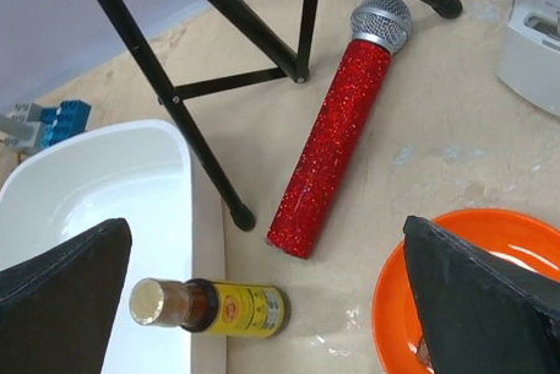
If image x increased to the left instead, would the x of the red glitter microphone minus the x of the bottle @ (197, 304) be negative or positive?
Answer:
negative
Asked to hand over the left-hand one of the two as seen in the picture, which would you give, the red glitter microphone or the bottle @ (197, 304)?
Answer:
the bottle
With y measured downward from the top of the image, whose center has the lower y number, the red glitter microphone or the bottle @ (197, 304)?
Answer:
the red glitter microphone
